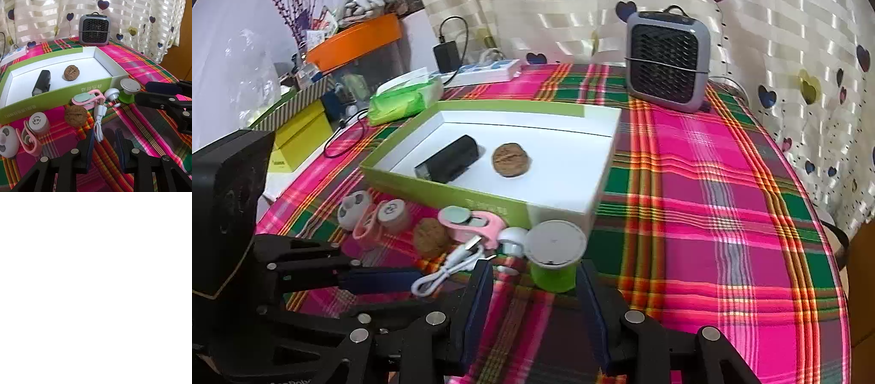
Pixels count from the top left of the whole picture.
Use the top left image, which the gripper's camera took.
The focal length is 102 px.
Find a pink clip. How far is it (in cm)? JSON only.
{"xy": [88, 99], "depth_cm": 13.9}
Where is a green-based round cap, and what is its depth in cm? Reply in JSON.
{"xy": [128, 91], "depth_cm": 14.7}
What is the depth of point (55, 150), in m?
0.106
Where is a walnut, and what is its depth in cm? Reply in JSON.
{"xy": [71, 72], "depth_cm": 17.4}
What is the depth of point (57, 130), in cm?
12.3
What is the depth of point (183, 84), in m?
0.119
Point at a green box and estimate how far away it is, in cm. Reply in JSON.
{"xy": [55, 96], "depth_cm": 12.8}
